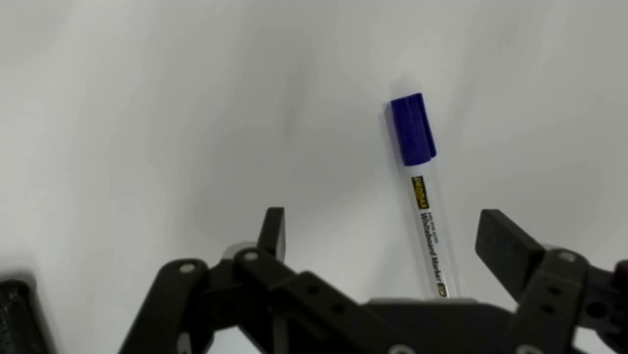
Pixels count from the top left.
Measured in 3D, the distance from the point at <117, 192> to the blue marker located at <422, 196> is 18cm.
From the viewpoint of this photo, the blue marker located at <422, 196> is 21cm away.
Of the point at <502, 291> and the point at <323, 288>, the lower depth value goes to the point at <323, 288>.
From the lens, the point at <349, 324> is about 8cm away.
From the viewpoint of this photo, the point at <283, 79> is 21cm away.
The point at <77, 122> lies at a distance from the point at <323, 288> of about 20cm.
